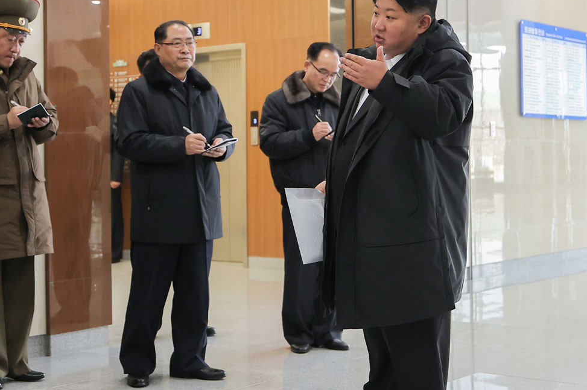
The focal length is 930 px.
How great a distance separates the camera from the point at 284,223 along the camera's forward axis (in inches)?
207

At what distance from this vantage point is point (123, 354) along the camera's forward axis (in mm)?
4408

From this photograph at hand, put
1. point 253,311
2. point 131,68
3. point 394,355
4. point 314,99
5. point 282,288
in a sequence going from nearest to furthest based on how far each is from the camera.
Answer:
point 394,355 → point 314,99 → point 253,311 → point 282,288 → point 131,68

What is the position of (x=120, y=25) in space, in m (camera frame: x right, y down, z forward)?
(-1.97, -1.94, 10.54)

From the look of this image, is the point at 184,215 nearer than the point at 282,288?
Yes

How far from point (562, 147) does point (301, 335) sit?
497 centimetres

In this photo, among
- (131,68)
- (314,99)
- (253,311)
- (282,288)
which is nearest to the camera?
(314,99)

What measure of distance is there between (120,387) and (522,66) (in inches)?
219

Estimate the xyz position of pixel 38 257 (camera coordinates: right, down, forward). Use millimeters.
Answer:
(-1398, 340, 5138)

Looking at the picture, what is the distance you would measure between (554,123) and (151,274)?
5.83 m

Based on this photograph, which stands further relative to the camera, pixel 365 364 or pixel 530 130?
pixel 530 130

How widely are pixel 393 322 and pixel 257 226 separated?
640cm

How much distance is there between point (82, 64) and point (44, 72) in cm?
26

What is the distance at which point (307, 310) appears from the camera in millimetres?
5200

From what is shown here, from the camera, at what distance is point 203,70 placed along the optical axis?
980cm

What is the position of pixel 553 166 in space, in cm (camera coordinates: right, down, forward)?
(253, -28, 904)

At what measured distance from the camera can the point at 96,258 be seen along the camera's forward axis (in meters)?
5.39

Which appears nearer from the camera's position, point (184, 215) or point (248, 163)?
point (184, 215)

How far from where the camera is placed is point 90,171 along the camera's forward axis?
17.5 feet

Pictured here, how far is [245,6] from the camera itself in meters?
9.42

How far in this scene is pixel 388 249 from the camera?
9.95 ft

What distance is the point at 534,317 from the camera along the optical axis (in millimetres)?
6307

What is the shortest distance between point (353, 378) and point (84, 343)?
1730 millimetres
